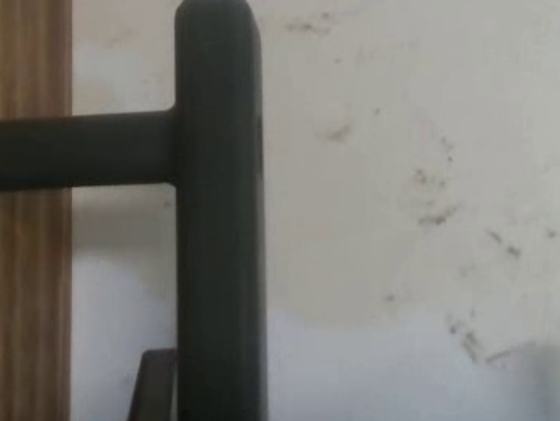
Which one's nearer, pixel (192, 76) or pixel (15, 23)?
pixel (192, 76)
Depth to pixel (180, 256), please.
6.6 in
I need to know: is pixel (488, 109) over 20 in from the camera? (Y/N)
N
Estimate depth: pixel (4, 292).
7.8 in
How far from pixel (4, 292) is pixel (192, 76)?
2.5 in
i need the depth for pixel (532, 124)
9.2 in
